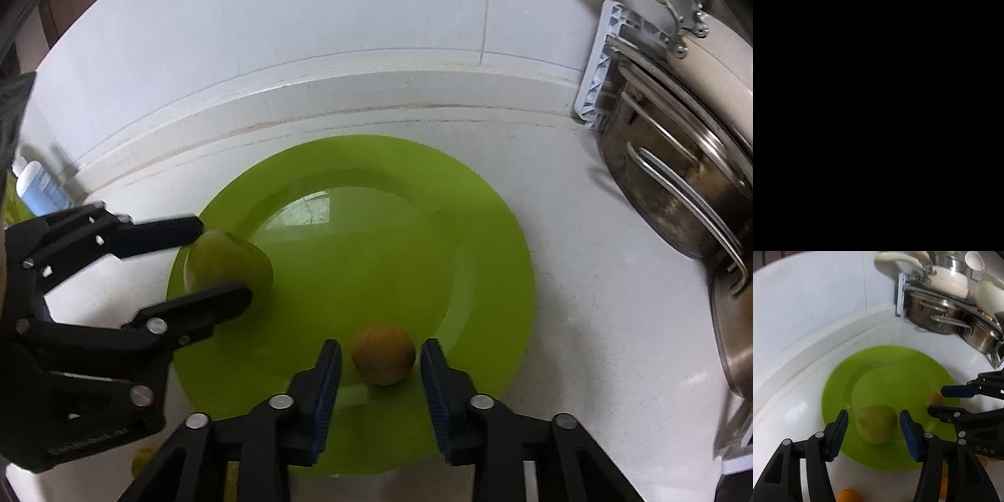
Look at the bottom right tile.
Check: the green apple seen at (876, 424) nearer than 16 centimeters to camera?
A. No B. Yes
B. Yes
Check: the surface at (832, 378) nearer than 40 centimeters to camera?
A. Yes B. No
A. Yes
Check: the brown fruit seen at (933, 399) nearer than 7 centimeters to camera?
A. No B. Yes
A. No
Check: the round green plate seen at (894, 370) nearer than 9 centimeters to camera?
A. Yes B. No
B. No
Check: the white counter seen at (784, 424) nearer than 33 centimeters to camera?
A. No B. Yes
B. Yes
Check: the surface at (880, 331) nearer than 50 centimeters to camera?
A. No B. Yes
B. Yes
